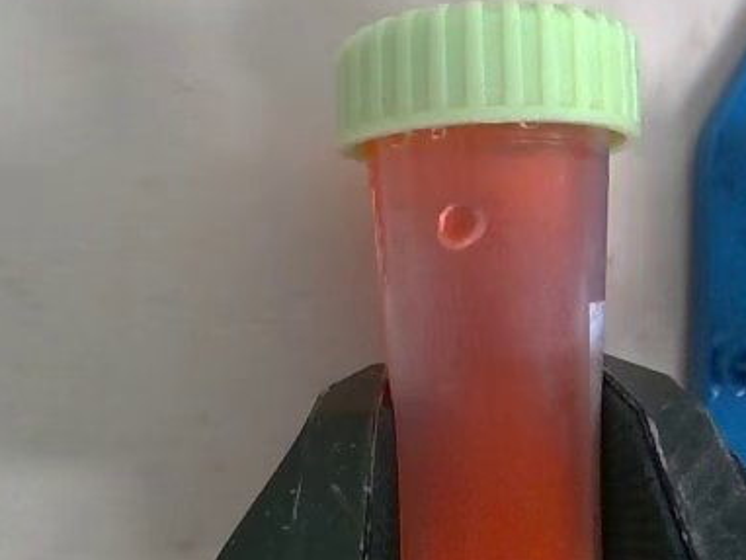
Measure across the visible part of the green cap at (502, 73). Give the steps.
Real size: about 3.1 cm
Endpoints: (339, 78), (635, 69)
Size in pixels = sqrt((635 - 339)^2 + (78 - 69)^2) = 296 px
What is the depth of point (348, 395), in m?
0.086
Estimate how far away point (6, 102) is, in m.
0.101
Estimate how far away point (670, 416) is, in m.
0.077
